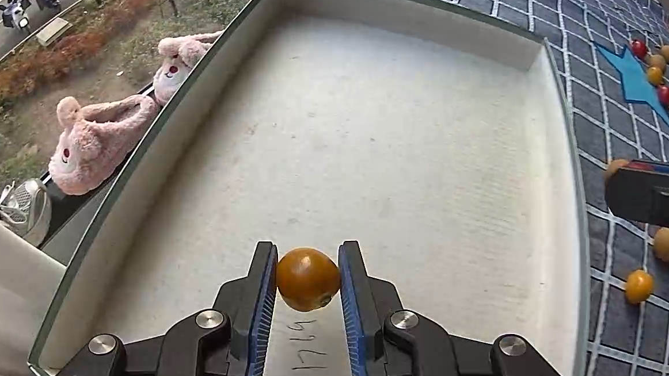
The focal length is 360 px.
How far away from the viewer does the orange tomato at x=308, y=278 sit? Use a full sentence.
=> The depth of the orange tomato at x=308, y=278 is 0.107 metres.
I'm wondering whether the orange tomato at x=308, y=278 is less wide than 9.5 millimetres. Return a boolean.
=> false
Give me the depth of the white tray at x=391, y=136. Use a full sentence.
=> Along the camera's viewing axis, the white tray at x=391, y=136 is 0.190 metres out.
